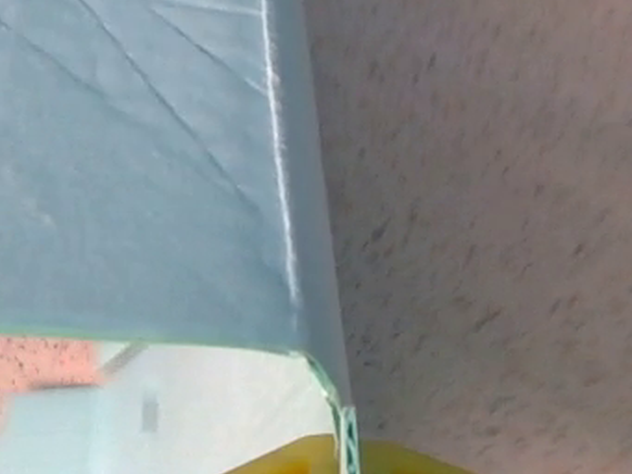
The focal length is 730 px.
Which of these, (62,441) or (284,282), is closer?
(284,282)

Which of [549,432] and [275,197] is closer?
[275,197]

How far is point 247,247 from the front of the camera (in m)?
0.063

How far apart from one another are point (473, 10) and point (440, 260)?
12.1cm

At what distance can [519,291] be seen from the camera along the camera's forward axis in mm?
251

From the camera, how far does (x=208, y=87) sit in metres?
0.073

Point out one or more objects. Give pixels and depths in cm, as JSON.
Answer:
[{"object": "paper box", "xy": [82, 108], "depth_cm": 6.9}]

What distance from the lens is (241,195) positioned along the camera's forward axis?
66 millimetres

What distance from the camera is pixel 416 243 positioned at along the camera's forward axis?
0.274m

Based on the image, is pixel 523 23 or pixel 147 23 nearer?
pixel 147 23

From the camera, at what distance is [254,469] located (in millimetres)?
82

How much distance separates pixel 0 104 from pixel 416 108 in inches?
9.79

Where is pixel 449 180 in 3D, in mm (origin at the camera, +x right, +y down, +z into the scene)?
(52, -22, 281)

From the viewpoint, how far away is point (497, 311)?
25.1 centimetres

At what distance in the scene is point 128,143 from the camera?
6.7 centimetres

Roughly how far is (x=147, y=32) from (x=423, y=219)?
8.27 inches

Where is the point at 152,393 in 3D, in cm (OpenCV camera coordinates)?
(-5.6, 5.4, 25.6)

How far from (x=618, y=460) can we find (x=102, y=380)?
190mm
